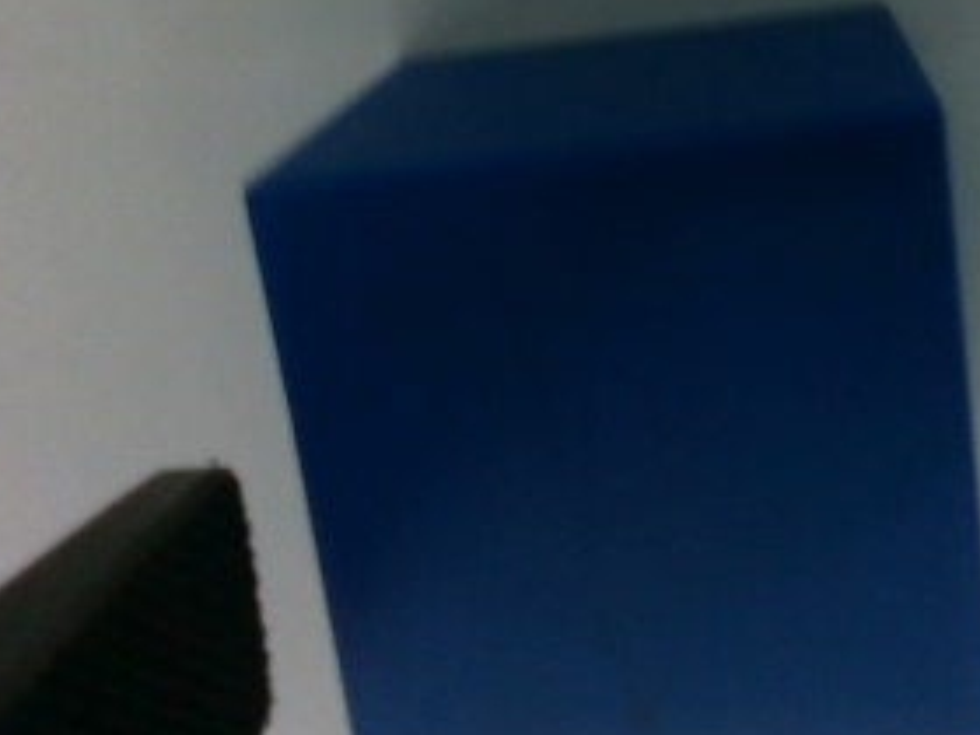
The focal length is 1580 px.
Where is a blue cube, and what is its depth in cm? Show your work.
Pixel: (628, 414)
Endpoints: (295, 438), (963, 370)
Span in pixels = √((963 − 295)² + (438 − 370)²) = 671 px
True span ≈ 5.3 cm
Distance from the camera = focal length × true span / span in pixels = 1580 × 5.3 / 671 = 12.5 cm
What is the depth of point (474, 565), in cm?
12.5
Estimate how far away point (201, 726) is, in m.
0.109
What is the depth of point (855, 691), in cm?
13.0
